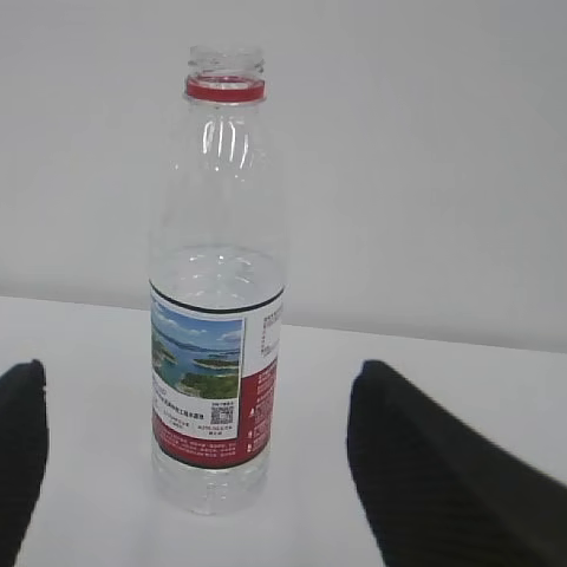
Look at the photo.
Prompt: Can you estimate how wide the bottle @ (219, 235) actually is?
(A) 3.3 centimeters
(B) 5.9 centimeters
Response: B

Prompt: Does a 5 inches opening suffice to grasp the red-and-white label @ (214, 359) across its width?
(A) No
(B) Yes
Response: B

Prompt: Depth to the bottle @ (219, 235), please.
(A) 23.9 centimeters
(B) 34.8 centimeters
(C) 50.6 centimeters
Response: A

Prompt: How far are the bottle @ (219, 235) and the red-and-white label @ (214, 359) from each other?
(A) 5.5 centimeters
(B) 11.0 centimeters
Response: A

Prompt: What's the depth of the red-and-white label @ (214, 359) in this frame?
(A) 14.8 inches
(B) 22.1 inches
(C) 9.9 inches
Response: C

